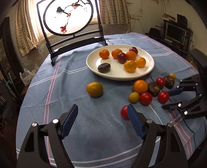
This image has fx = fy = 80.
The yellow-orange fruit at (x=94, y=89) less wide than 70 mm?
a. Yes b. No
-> a
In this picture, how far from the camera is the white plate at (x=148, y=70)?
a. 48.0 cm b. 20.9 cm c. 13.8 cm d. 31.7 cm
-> b
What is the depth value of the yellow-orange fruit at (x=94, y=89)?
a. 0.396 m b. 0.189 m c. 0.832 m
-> b
